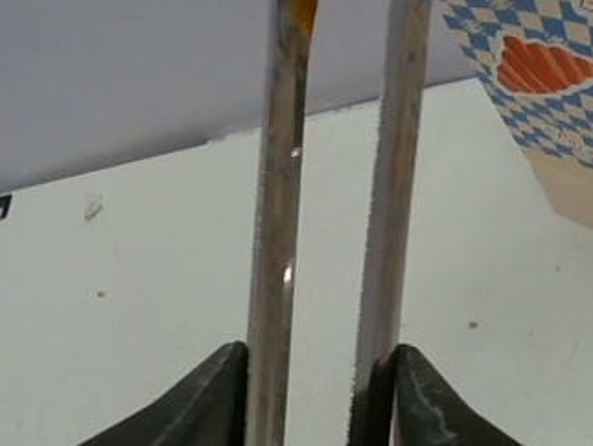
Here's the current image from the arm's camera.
I need to know: is pixel <59, 91> over 50 centimetres from the camera? Answer yes or no.
Answer: yes
Give the 3D distance separating pixel <461, 410> and pixel <59, 404>. Give it in centimeters. A rough figure will do.
Answer: 69 centimetres
From the camera, how far is pixel <137, 48>? Give it in centimeters. A rough figure will do.
Answer: 66 centimetres
How far back from the lens is pixel <461, 410>? Give it in centimeters. A rough figure will do.
Answer: 10 centimetres
In this picture, how far from the camera is pixel <244, 15>? Give it in centimeters. A rough figure will do.
Answer: 61 centimetres
